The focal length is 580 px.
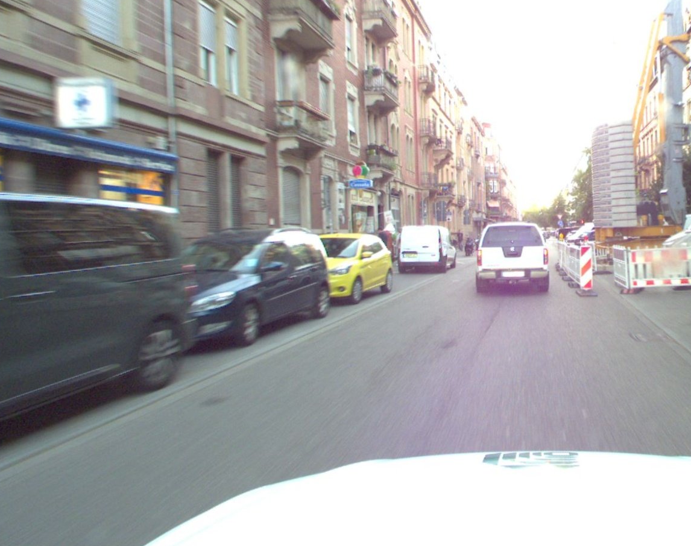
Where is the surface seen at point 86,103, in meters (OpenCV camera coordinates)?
(-3.93, -2.75, 11.01)

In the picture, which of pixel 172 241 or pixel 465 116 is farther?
pixel 465 116

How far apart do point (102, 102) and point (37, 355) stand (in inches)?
267

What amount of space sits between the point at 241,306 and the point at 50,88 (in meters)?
5.36

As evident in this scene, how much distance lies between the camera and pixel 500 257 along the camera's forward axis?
1347 cm

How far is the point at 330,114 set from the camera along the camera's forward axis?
23410 mm

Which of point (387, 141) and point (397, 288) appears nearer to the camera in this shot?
point (397, 288)

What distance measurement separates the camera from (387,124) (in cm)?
3079

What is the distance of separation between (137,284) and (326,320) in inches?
193

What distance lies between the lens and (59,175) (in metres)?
11.7

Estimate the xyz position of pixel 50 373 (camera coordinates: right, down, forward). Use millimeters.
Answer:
(-2106, 731, 5453)

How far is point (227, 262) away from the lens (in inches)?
428

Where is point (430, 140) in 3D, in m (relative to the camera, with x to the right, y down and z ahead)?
(6.02, -9.03, 40.13)

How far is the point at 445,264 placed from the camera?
22.1 meters

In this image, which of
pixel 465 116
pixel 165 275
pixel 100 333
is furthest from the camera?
pixel 465 116

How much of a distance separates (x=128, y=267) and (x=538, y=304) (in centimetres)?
809

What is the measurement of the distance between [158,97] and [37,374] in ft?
31.2

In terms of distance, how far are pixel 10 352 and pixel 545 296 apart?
10633 millimetres

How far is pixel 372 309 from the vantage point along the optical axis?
12.4 metres

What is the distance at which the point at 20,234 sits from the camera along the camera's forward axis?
290 inches

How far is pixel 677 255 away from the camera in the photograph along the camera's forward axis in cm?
1222

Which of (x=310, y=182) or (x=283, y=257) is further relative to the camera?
(x=310, y=182)

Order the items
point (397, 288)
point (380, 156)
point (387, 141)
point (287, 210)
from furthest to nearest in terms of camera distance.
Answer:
point (387, 141)
point (380, 156)
point (287, 210)
point (397, 288)
